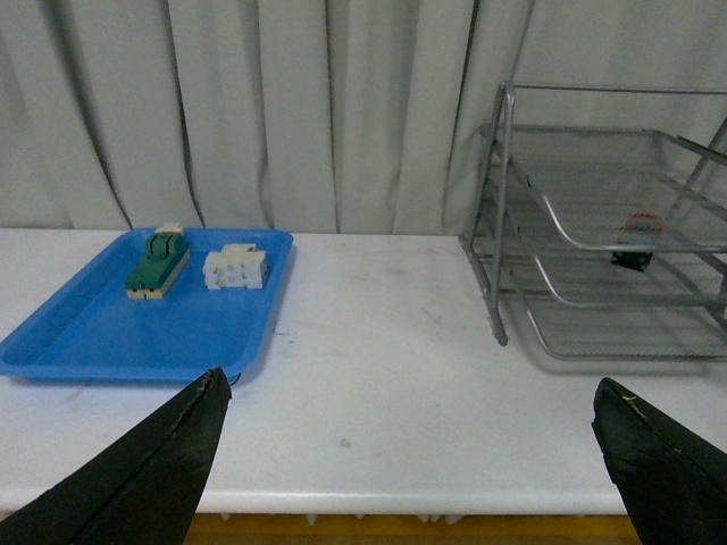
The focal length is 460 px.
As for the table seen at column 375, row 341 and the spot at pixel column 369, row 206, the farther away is the spot at pixel column 369, row 206.
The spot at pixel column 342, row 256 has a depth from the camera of 70.6 cm.
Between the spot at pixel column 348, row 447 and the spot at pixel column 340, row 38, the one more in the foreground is the spot at pixel column 348, row 447.
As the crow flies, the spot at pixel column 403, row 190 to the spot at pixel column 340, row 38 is 23.0 cm.
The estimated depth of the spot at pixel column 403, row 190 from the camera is 70.3 cm.
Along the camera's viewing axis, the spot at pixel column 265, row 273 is 62.5 cm out.
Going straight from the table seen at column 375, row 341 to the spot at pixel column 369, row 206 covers 27.6 cm.
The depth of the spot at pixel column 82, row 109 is 64.8 cm.
